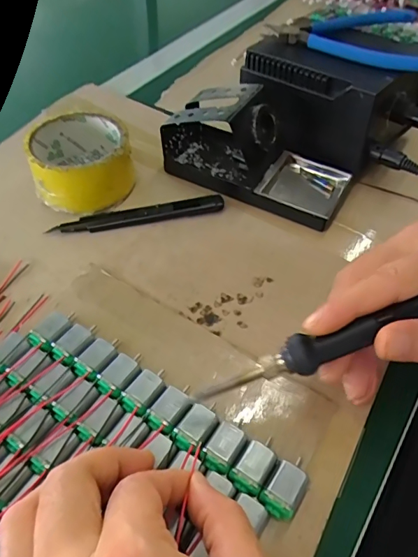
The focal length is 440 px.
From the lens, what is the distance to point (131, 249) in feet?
1.170

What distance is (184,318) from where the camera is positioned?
0.318 metres

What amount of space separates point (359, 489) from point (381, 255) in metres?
0.133

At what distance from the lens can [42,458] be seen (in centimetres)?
24.3

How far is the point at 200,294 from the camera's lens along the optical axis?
13.03 inches

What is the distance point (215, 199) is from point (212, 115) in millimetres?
68

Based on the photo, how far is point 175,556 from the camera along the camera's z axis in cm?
15.1

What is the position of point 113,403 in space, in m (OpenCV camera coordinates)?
(-0.057, 0.074, 0.263)

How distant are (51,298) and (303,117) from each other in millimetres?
261

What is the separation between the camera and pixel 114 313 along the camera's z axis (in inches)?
12.50

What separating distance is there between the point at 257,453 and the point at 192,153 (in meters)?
0.293

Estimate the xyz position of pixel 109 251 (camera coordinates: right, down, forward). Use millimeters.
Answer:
(-80, -22, 354)

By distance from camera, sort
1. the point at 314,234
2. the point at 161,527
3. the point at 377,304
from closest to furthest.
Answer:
the point at 161,527
the point at 377,304
the point at 314,234

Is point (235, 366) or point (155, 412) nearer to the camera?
point (155, 412)

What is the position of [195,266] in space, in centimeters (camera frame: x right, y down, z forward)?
(-1.1, -0.9, 34.7)

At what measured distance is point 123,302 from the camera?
324 mm

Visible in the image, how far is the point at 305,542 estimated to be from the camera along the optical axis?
0.764 feet

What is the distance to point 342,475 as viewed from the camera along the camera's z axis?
254mm

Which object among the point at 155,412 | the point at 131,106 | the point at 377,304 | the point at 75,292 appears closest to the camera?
the point at 377,304

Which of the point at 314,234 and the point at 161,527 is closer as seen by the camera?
the point at 161,527

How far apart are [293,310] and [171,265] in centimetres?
10.0

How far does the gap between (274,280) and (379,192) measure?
15.3 cm

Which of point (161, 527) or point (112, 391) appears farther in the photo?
point (112, 391)
